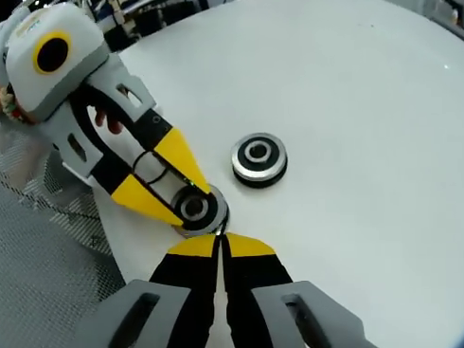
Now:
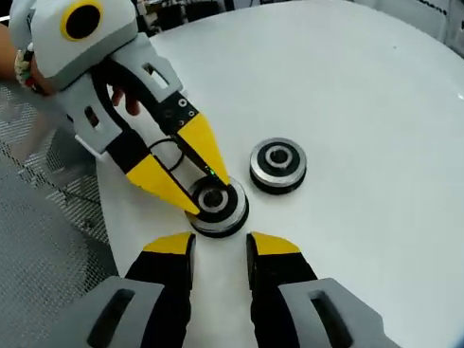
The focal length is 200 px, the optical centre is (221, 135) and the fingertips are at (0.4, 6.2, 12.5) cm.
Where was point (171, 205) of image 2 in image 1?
[156, 219]
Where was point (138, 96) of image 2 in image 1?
[116, 116]
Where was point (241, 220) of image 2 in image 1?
[223, 224]
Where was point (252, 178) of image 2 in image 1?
[235, 175]
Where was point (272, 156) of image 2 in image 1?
[251, 152]
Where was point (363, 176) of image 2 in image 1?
[346, 159]
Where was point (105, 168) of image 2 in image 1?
[96, 188]
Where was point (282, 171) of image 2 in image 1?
[262, 165]
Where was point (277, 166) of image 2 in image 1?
[257, 161]
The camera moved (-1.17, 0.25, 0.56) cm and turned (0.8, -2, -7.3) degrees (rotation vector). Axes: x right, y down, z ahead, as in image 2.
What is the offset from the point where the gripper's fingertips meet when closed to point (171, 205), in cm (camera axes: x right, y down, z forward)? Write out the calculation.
In image 1: (156, 219)
Lens distortion: too large to triangulate
Depth ≈ 14.7 cm
Right of the camera ≈ -3.9 cm
Down from the camera ≈ 5.4 cm
Offset = (right, down, depth) − fingertips = (-3.9, 5.4, 14.7) − (0.4, 6.2, 12.5) = (-4.3, -0.8, 2.2) cm
Is that point where the fingertips would close? no
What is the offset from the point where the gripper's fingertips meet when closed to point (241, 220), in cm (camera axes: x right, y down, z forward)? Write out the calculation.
In image 1: (223, 224)
Lens distortion: too large to triangulate
Depth ≈ 12.1 cm
Right of the camera ≈ 1.3 cm
Down from the camera ≈ 5.5 cm
Offset = (right, down, depth) − fingertips = (1.3, 5.5, 12.1) − (0.4, 6.2, 12.5) = (0.9, -0.7, -0.4) cm
Is that point where the fingertips would close? yes
